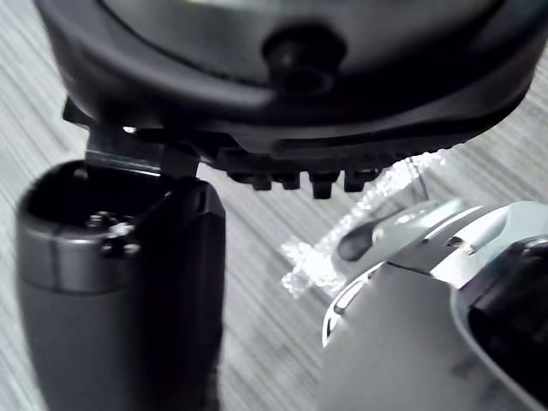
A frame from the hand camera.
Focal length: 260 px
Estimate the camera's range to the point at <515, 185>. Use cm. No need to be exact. 54 cm
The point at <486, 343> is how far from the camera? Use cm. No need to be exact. 7 cm
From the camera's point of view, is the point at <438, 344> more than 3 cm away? Yes
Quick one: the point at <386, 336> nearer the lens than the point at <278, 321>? Yes
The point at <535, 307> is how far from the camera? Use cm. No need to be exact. 7 cm
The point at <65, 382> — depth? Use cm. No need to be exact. 6 cm
